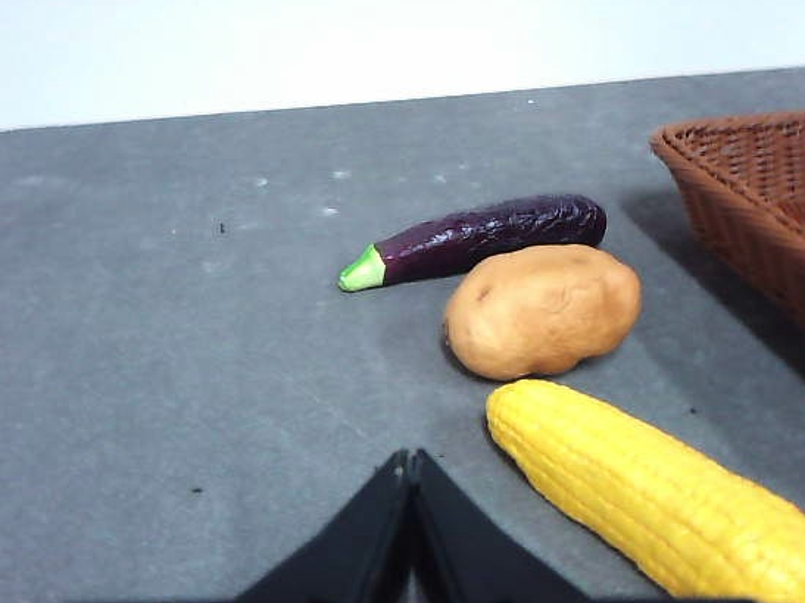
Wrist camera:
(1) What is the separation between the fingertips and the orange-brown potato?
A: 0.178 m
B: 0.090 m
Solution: A
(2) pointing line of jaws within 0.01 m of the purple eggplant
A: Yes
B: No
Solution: B
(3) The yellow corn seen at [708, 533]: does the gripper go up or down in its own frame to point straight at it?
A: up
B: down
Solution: B
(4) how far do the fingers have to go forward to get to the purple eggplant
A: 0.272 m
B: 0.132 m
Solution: A
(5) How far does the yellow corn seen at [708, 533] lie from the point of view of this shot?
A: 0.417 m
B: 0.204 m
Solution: B
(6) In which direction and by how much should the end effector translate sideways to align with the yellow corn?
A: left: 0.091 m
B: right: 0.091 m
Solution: B
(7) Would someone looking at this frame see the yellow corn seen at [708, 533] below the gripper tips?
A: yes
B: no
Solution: A
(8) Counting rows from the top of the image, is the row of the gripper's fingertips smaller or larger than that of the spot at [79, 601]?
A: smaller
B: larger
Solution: A
